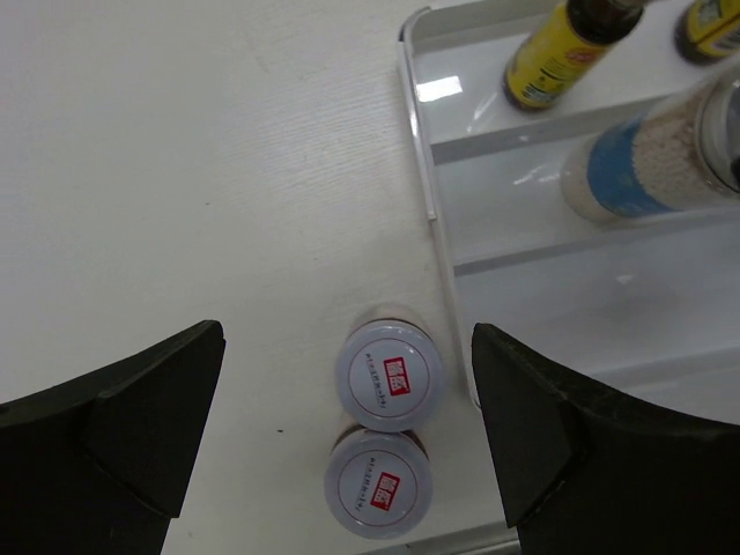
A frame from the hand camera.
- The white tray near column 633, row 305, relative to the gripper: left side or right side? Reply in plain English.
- My answer: right.
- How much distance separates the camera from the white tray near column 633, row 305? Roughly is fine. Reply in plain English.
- 33 cm from the camera.
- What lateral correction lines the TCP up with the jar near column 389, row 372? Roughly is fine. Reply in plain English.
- I'd say 2 cm to the right.
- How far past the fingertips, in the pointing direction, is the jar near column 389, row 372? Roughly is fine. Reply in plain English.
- 4 cm in the pointing direction.
